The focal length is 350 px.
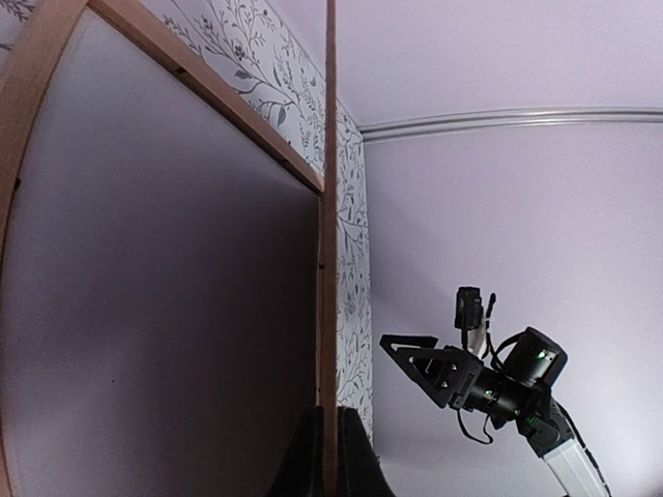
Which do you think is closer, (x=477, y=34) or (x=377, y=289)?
(x=477, y=34)

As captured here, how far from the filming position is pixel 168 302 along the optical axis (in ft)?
0.569

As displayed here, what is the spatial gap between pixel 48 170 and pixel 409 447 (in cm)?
78.8

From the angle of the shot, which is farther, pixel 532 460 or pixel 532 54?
pixel 532 460

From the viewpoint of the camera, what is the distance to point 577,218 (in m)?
0.610

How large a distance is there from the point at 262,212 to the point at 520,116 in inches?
25.29

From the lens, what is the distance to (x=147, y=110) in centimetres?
16.0

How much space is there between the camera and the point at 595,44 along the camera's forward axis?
1.280 feet

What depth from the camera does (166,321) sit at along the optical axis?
0.170 m

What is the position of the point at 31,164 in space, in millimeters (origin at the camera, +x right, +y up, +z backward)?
(-113, 30, -99)

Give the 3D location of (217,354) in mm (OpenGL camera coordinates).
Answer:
(-71, -71, -211)

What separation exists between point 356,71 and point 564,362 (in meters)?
0.522

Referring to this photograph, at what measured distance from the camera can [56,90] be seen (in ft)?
0.349

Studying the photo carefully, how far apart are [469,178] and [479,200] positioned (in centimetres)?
5.1

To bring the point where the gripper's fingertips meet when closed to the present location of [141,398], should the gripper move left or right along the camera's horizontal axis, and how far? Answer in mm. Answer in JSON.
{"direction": "left", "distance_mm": 92}

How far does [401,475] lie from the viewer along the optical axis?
668 mm

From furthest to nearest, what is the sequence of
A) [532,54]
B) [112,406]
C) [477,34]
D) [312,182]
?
[532,54], [477,34], [312,182], [112,406]

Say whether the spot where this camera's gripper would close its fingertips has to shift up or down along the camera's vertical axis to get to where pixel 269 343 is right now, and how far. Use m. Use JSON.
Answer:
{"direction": "down", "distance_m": 0.030}

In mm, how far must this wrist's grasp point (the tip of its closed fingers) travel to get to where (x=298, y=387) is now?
254

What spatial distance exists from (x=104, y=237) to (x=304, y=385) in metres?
0.262

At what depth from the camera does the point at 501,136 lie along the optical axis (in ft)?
2.226

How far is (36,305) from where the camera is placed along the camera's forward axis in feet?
0.330

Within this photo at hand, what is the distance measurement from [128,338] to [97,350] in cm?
2.0

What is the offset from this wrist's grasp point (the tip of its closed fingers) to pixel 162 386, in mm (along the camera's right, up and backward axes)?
(-87, -23, -67)

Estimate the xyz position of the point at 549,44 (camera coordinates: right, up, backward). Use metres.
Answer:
(0.345, 0.312, -0.416)

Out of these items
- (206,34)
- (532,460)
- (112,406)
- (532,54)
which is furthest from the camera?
(532,460)

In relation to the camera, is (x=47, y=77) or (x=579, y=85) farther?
(x=579, y=85)
